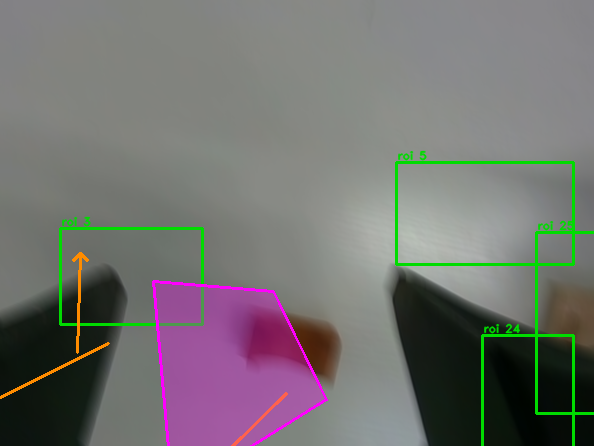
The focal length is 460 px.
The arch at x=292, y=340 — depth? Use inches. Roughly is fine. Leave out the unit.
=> 12
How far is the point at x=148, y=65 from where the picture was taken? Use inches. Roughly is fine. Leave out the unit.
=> 13
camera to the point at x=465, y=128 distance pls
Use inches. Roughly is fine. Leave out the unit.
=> 13
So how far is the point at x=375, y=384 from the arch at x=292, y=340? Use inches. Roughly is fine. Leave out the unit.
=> 3
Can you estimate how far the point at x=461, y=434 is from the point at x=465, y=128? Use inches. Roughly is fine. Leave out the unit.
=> 10
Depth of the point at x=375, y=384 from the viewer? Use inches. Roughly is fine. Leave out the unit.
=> 13
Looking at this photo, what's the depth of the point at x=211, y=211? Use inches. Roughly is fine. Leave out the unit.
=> 13
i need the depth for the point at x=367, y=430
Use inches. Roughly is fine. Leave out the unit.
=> 13
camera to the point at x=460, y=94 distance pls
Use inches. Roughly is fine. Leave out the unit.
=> 13
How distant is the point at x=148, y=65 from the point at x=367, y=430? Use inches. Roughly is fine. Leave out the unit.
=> 12
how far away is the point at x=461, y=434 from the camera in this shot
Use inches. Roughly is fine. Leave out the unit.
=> 4
